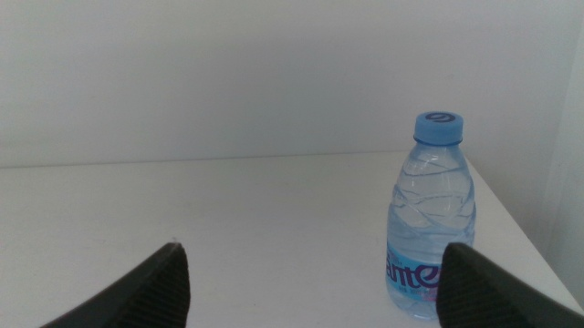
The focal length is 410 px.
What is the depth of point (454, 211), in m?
0.29
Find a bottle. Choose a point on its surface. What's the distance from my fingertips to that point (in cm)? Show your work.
Where the fingertips would meet: at (315, 273), depth ≈ 11.9 cm
Bottle: at (432, 210), depth ≈ 28.9 cm
Ahead = object depth − fingertip depth = 28.9 − 11.9 = 17.0 cm
Right of the fingertips ≈ 9.2 cm
Down from the fingertips ≈ 0.1 cm
Distance = √(ahead² + right² + down²) = √(17.0² + 9.2² + 0.1²) = 19.3 cm
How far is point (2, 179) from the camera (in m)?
0.59
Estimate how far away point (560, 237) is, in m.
0.62
